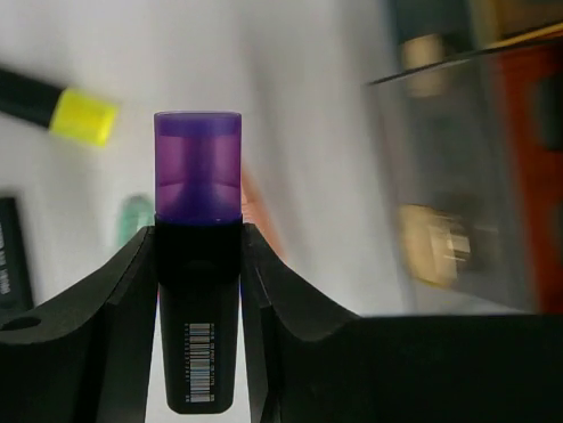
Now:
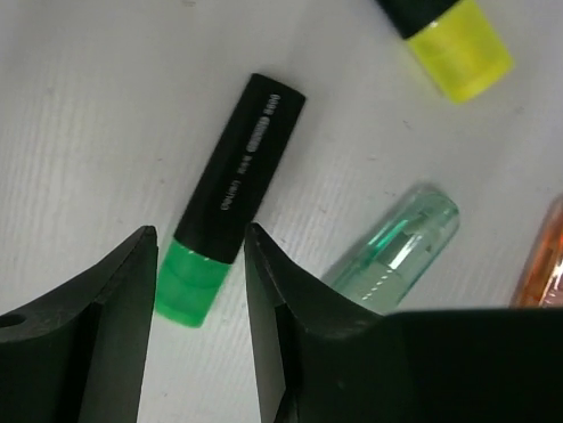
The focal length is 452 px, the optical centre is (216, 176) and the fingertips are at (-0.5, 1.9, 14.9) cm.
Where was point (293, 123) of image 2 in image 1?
[16, 215]
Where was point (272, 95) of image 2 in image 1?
out of view
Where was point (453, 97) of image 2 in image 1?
[96, 144]
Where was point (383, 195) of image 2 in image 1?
[106, 220]
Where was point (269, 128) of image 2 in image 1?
[3, 227]
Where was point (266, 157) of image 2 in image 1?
[12, 245]
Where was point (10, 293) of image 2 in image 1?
out of view
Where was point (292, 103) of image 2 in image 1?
[6, 205]
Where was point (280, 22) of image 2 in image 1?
out of view
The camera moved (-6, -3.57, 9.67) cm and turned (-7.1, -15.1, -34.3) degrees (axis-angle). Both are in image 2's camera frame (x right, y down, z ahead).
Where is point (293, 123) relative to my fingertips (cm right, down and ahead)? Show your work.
Same point in image 1: (16, 215)
Lens distortion: small
With the camera's turn undone = (16, 215) rotated by (7.1, 15.1, 34.3) degrees = (166, 83)
Disparity in x = 166 - 293 = -127 px
Pixels from centre = 166 - 216 = -50 px
Depth = (focal length · move right - pixels from centre · move ahead) / disparity = (452 · (-6) - (-50) · 9.67) / (-127) = (-2712 - (-483.5)) / (-127) = -2228.5 / (-127) = 17.5 cm
Right of the camera = (x - centre x) · depth / focal length = (293 - 216) · 17.5 / 452 = 3.0 cm
Down from the camera = (y - centre y) · depth / focal length = (123 - 176) · 17.5 / 452 = -2.1 cm
Offset = (right, down, depth) - fingertips = (3.0, -2.1, 17.5) - (-0.5, 1.9, 14.9) = (3.5, -4.0, 2.6) cm
Between the fingers? no
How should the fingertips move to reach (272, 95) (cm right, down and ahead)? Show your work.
Same point in image 1: out of view, so can't triangulate
Estimated depth ≈ 16.9 cm
Right of the camera = (x - centre x) · depth / focal length = (272 - 216) · 16.9 / 452 = 2.1 cm
Down from the camera = (y - centre y) · depth / focal length = (95 - 176) · 16.9 / 452 = -3.0 cm
Offset = (right, down, depth) - fingertips = (2.1, -3.0, 16.9) - (-0.5, 1.9, 14.9) = (2.6, -4.9, 2.0) cm
Between the fingers? no
